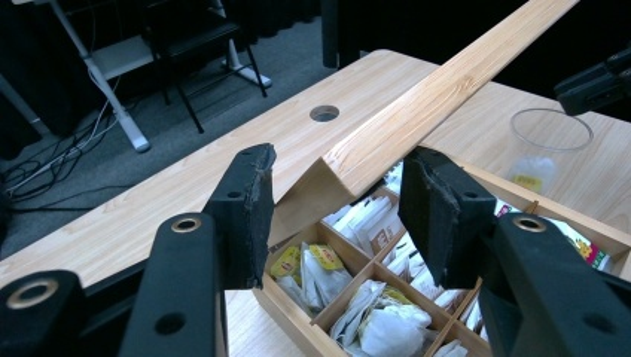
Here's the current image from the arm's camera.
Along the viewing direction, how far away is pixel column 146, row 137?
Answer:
Around 166.6cm.
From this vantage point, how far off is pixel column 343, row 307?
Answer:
Estimated at 24.4cm.
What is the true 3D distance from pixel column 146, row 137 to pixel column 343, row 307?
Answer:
About 170.7cm, straight-line.
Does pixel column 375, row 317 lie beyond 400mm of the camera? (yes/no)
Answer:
no
